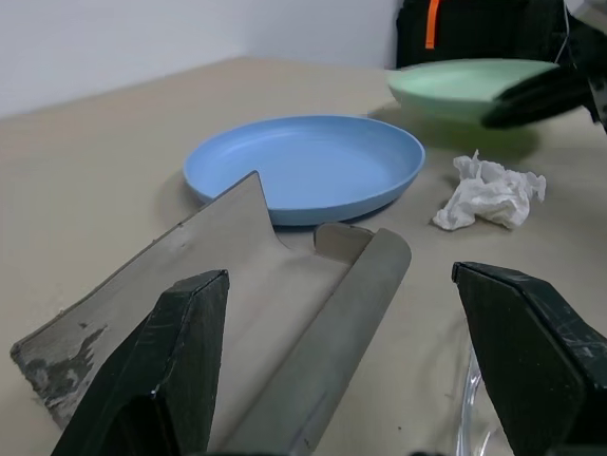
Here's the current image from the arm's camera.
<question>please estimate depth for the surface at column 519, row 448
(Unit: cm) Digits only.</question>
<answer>7.4</answer>
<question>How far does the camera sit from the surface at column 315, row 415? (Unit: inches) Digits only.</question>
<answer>5.7</answer>
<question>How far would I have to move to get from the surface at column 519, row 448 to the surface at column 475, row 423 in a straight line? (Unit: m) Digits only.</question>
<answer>0.100</answer>
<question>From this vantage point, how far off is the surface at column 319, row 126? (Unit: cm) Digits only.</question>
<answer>42.8</answer>
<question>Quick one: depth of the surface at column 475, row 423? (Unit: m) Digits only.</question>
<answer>0.162</answer>
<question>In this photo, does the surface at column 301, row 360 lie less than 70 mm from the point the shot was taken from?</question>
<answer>No.</answer>
